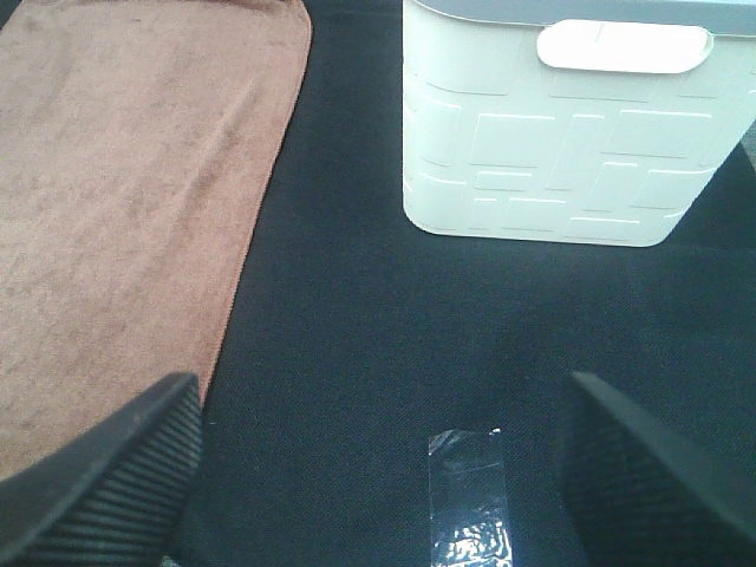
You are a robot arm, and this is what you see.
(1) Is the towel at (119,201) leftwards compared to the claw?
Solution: yes
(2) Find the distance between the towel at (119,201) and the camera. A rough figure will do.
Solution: 477 mm, roughly.
